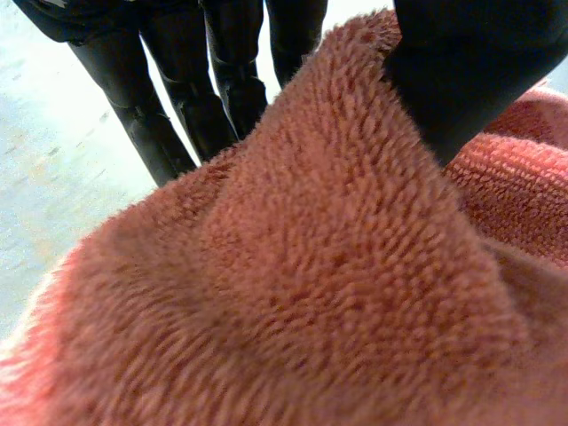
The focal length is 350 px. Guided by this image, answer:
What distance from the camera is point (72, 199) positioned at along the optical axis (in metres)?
0.558

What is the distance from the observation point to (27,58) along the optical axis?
62.3cm

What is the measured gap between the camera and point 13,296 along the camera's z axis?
1.629 feet

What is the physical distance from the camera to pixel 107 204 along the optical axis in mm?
568

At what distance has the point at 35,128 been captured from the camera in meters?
0.583

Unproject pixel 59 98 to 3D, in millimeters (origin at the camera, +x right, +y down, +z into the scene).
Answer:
(-399, -209, 610)

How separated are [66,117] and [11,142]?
0.092m

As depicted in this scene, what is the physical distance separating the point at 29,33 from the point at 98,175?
0.320 meters

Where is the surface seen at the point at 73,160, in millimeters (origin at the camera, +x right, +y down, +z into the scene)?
(-354, -94, 579)

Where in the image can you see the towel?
[337,284]

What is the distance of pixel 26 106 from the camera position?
0.592 metres

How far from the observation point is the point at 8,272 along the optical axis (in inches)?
19.87

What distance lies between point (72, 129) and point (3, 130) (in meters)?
0.102

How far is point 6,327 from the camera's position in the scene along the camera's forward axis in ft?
1.584

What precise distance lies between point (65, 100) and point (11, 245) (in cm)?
26.6
